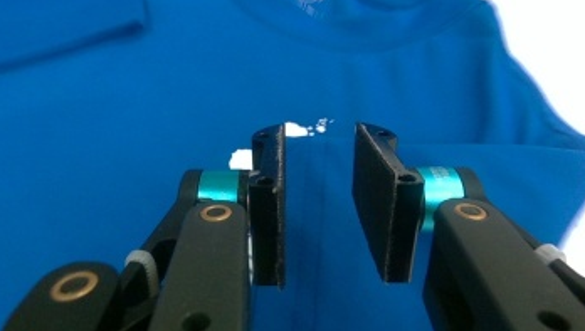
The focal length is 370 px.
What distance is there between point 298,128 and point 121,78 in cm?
7.7

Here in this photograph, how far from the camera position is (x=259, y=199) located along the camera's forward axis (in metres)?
0.078

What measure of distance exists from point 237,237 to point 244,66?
0.336 ft

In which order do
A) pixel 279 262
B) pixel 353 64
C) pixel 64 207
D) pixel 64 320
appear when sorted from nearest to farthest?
pixel 64 320
pixel 279 262
pixel 64 207
pixel 353 64

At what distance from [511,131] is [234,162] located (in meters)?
0.103

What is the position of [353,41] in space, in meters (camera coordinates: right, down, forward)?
(0.026, -0.052, 0.153)

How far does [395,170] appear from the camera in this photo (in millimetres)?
80

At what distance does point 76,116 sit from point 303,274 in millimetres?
107

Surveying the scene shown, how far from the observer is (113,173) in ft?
0.436

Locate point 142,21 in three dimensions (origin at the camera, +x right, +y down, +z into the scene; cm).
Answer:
(-6.7, -6.5, 15.9)

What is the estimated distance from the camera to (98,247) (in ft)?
0.401

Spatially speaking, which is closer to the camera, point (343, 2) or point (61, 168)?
point (61, 168)

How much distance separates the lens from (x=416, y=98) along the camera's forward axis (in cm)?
14.1

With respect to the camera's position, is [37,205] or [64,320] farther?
[37,205]

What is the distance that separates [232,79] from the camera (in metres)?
0.148

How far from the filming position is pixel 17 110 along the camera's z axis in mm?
143

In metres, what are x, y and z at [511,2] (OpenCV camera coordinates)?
(0.101, -0.075, 0.168)

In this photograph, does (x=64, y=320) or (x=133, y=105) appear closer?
(x=64, y=320)

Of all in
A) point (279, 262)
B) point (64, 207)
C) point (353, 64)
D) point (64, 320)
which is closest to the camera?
point (64, 320)

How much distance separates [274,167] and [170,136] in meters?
0.070

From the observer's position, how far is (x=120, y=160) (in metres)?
0.135

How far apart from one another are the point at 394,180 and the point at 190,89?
0.324 feet

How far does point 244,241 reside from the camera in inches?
2.49
